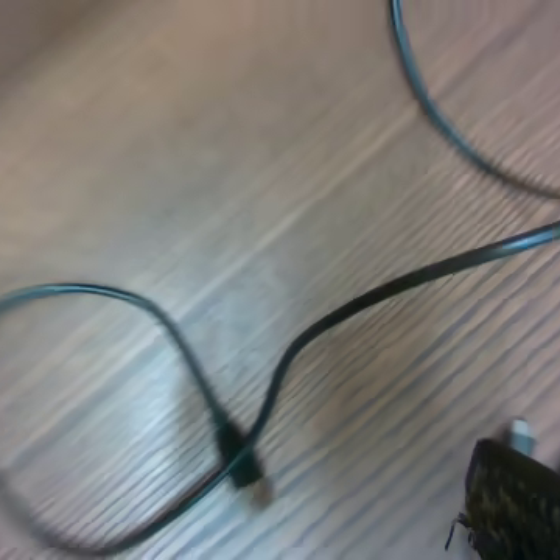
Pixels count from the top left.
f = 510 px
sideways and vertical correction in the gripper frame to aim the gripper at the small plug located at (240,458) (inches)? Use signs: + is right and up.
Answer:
[0.3, -3.9]
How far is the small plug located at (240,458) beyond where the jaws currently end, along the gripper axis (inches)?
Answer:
4.1
